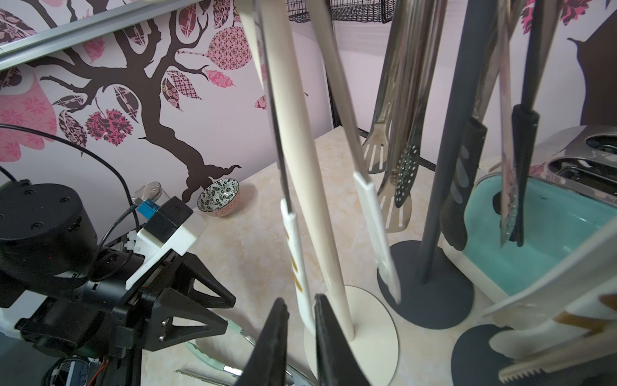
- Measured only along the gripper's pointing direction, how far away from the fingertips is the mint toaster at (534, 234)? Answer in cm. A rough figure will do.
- Estimated 13 cm.
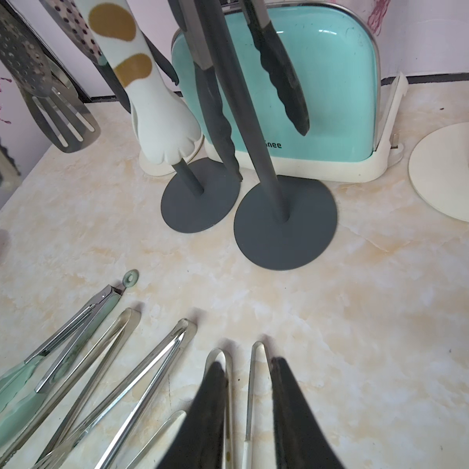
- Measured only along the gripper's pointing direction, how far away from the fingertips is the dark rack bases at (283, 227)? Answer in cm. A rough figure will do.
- Estimated 25 cm.
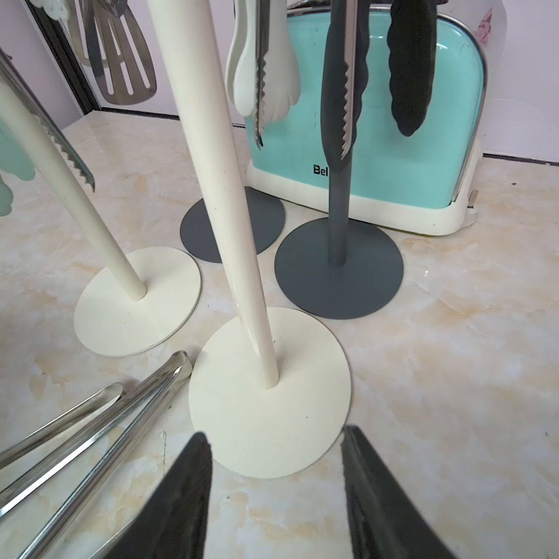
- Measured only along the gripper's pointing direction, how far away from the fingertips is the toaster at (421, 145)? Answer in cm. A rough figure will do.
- Estimated 25 cm.
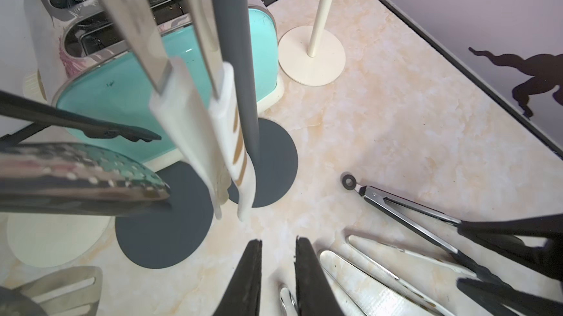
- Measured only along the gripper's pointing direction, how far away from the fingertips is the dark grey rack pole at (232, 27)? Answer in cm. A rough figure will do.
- Estimated 5 cm.
